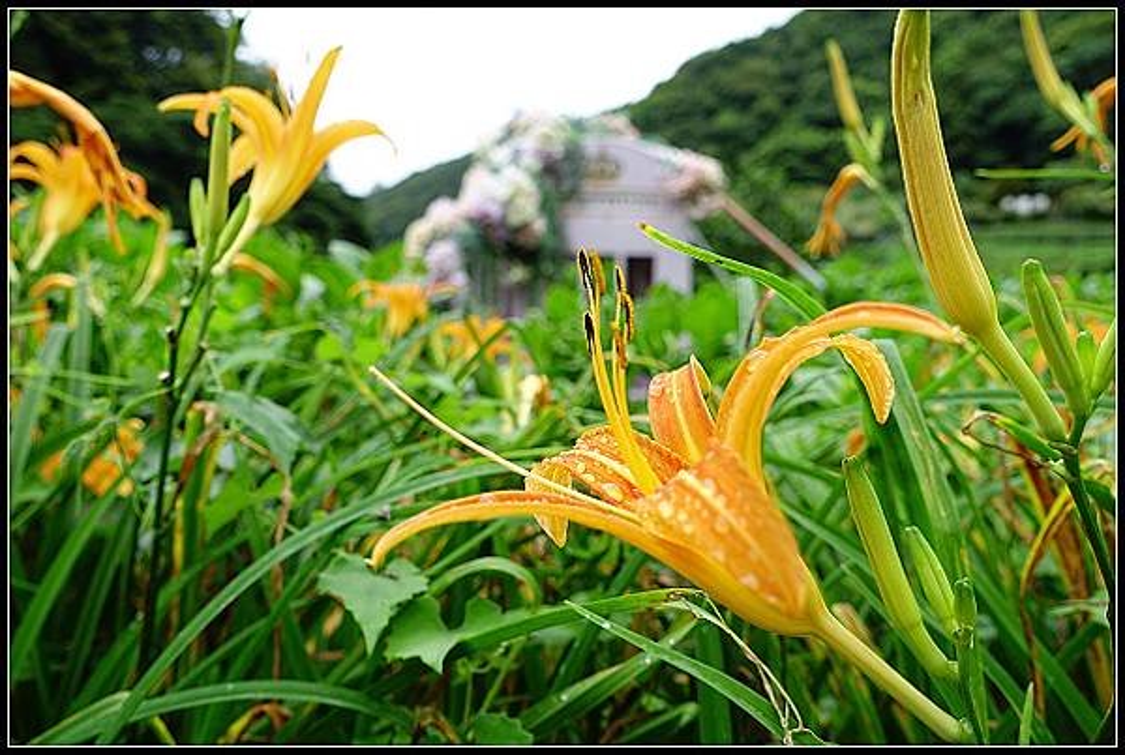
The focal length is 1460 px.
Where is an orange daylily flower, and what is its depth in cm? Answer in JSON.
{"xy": [696, 476], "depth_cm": 28.4}
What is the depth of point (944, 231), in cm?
29.2
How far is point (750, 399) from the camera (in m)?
0.29
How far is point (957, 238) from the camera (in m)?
0.29
